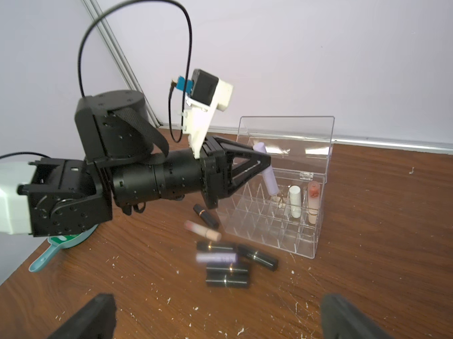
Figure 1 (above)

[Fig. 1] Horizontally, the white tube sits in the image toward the right.
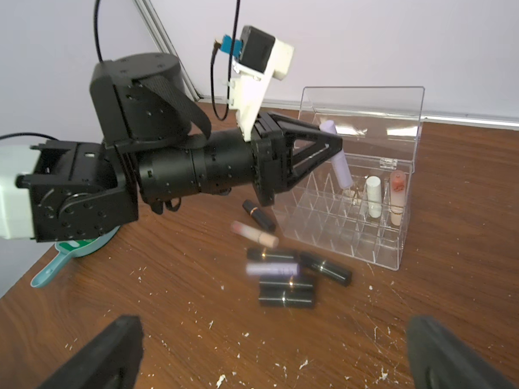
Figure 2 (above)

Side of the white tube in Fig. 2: right.
